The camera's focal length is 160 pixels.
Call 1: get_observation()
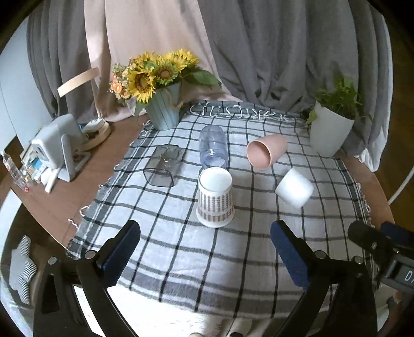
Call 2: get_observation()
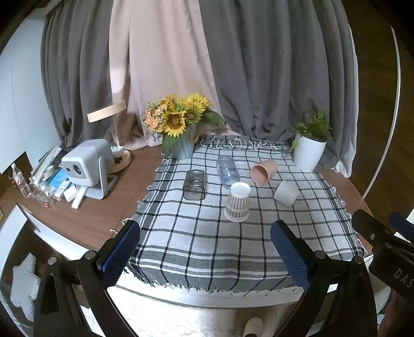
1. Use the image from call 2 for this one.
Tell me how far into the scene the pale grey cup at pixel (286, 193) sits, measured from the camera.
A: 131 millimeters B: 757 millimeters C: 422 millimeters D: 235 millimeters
C: 422 millimeters
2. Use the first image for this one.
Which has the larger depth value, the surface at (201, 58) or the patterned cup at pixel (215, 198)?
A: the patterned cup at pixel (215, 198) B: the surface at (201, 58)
B: the surface at (201, 58)
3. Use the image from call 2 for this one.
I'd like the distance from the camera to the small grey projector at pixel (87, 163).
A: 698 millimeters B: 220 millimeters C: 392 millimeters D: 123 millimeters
C: 392 millimeters
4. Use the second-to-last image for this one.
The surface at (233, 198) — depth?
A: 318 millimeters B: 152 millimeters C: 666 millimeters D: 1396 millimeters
A: 318 millimeters
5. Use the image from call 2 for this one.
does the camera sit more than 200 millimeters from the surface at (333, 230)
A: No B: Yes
B: Yes
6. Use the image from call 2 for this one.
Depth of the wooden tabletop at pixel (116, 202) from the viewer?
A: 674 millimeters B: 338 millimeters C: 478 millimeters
C: 478 millimeters
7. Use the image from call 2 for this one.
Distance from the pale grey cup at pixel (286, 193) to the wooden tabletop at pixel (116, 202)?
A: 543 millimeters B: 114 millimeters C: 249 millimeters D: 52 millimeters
A: 543 millimeters
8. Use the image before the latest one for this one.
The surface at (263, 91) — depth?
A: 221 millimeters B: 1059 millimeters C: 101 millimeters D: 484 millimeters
D: 484 millimeters
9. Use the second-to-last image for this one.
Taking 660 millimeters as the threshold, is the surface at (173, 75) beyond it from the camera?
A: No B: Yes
A: No
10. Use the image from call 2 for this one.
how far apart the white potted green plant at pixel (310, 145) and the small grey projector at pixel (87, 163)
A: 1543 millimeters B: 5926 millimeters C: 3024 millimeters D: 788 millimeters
D: 788 millimeters
